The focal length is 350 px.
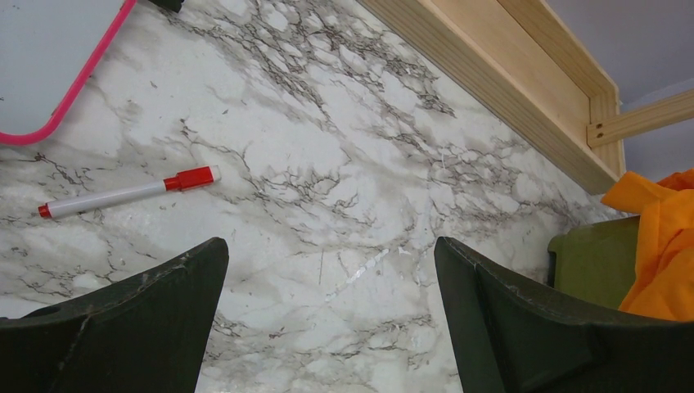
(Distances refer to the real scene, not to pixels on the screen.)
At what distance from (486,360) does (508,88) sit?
0.463 metres

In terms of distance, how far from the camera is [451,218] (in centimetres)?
42.7

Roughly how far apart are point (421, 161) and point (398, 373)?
0.756 ft

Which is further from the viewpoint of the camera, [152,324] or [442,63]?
[442,63]

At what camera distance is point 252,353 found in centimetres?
27.2

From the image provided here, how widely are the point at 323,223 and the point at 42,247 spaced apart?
0.200 m

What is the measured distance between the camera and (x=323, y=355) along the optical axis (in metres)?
0.304

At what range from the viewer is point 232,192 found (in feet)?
0.945

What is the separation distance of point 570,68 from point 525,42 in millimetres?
130

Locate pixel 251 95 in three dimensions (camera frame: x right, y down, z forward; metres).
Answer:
(-0.088, -0.094, 0.314)

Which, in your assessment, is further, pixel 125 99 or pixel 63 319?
pixel 125 99

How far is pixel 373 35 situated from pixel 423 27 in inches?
2.44

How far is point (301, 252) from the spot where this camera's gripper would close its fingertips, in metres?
0.168

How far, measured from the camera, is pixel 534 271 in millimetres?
504

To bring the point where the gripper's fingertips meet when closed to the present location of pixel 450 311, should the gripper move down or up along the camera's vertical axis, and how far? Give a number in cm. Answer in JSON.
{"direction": "down", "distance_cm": 2.2}

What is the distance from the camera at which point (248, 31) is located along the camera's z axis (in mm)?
324

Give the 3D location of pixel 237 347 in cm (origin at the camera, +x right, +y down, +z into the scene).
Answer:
(-8.5, 11.1, 26.7)

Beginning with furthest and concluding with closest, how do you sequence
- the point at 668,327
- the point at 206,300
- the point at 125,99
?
1. the point at 125,99
2. the point at 206,300
3. the point at 668,327

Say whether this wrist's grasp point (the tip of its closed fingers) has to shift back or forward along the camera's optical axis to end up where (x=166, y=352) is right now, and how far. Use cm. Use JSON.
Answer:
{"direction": "back", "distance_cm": 5.2}

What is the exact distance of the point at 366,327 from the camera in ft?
1.090

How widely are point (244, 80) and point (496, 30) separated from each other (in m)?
0.455

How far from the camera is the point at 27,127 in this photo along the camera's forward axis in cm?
20.3

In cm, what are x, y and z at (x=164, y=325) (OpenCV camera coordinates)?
(-5.1, 3.4, 9.6)

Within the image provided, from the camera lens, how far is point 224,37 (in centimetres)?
31.0

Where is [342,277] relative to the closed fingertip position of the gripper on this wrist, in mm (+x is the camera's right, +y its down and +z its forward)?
(0, 53, 180)

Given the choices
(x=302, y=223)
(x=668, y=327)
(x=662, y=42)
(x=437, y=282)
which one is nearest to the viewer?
(x=668, y=327)

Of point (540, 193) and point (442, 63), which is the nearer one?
point (442, 63)
